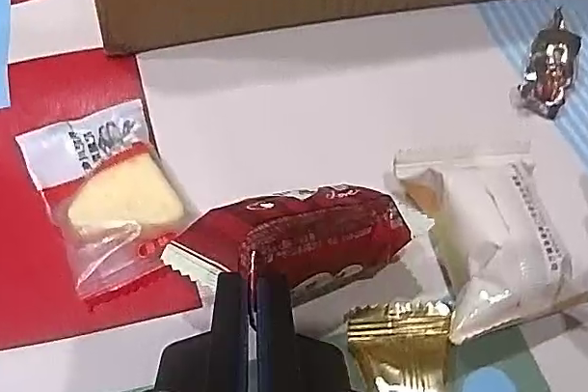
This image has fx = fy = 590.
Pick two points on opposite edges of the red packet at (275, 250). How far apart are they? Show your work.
Physical size ≈ 5.9 cm
Edges: (169, 265), (409, 232)
Apparent size = √((409 - 169)² + (265 - 232)²) = 242 px
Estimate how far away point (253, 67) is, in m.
0.213
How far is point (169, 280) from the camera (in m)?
0.163
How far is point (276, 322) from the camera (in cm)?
10.3
